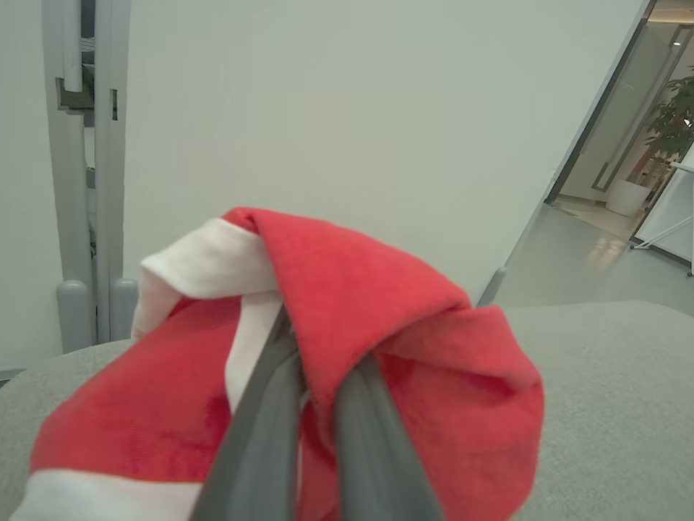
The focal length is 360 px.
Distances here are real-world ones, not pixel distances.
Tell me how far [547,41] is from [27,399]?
0.91 meters

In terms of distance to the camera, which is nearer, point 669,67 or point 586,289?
point 586,289

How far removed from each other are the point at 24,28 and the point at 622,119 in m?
4.36

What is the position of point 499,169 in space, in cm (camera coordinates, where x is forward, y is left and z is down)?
(81.1, -32.8, -19.7)

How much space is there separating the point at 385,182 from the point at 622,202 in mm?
4367

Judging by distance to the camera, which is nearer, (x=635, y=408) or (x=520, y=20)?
(x=635, y=408)

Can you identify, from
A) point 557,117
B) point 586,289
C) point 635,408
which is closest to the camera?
point 635,408

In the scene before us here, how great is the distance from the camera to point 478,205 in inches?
32.94

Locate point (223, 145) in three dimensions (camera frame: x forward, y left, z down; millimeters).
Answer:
(481, 173, -162)

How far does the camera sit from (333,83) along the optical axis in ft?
1.70

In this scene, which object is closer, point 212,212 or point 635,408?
point 635,408

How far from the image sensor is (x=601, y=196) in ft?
13.13

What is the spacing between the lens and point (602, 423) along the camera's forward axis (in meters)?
0.32

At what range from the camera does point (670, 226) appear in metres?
2.92

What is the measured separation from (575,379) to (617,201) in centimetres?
454.7

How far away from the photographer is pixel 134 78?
38.9cm

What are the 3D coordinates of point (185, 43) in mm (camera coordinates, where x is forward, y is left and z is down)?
(399, 192, -260)

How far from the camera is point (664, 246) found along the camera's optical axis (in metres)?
2.96

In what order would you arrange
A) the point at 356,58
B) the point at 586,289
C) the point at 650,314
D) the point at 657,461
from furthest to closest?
the point at 586,289, the point at 650,314, the point at 356,58, the point at 657,461

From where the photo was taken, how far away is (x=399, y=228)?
2.450ft

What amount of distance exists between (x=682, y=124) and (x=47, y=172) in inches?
190.19

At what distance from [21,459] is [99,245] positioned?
1.169 ft

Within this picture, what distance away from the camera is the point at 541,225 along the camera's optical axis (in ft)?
9.75
